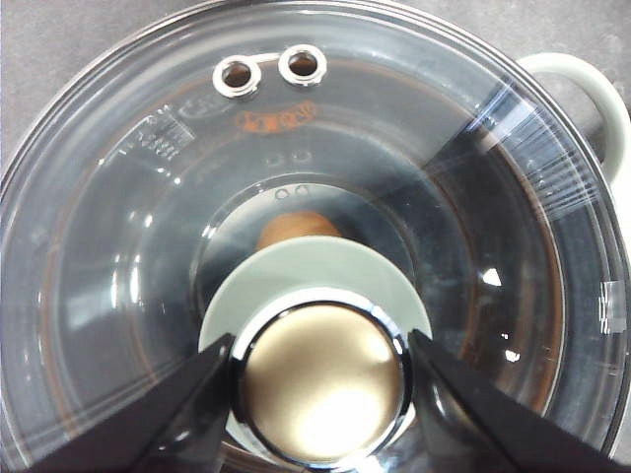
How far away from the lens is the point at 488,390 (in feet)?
0.300

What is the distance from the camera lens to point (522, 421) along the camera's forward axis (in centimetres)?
8.0

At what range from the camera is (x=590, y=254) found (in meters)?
0.174

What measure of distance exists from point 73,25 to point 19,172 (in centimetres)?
19.3

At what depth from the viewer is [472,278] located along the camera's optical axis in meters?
0.246

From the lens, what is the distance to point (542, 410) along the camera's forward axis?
0.619 ft

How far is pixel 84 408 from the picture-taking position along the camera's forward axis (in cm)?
18.6

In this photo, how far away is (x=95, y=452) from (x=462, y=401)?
65 millimetres

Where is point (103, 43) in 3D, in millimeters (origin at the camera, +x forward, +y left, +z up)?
(297, 148, 127)

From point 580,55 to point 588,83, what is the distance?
15.8 cm

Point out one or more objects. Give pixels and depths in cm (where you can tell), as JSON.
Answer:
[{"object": "lid knob", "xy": [321, 379], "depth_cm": 10.5}, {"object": "potato", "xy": [297, 229]}]

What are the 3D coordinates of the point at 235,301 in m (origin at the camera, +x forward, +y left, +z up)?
(0.125, 0.026, -0.018)

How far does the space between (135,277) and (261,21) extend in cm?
13.8

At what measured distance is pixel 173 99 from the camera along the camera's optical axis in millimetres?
168

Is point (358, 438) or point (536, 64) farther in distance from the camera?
point (536, 64)

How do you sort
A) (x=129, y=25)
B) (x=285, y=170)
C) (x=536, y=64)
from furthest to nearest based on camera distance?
(x=129, y=25) → (x=285, y=170) → (x=536, y=64)

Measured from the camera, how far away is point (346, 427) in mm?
105

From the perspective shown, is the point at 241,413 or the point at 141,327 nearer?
the point at 241,413
